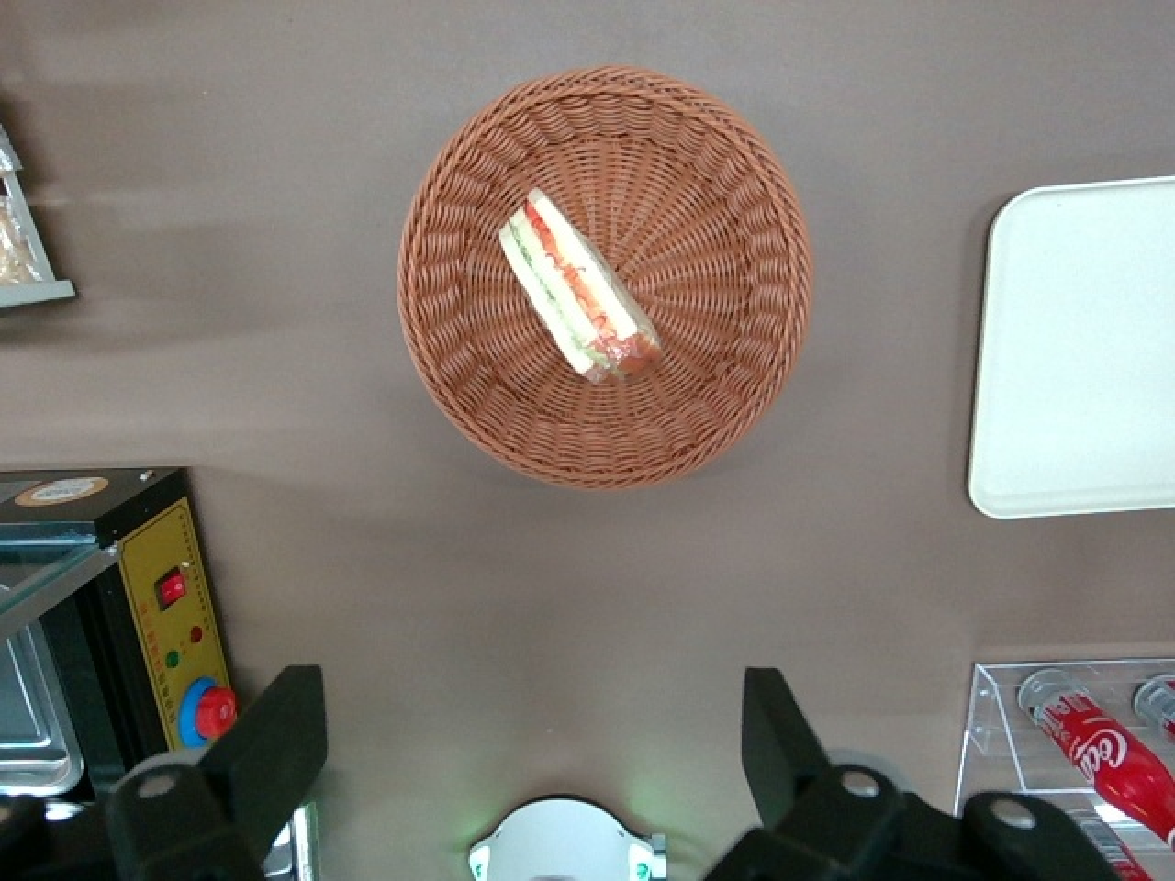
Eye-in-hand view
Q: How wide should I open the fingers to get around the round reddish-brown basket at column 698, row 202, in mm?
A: around 291 millimetres
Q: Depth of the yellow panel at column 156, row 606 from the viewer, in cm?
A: around 55.8 centimetres
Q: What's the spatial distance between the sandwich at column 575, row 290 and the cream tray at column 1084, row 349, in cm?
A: around 41.4 centimetres
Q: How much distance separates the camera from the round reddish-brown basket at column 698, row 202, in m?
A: around 0.520 metres
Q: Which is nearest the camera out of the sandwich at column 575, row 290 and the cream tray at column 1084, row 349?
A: the sandwich
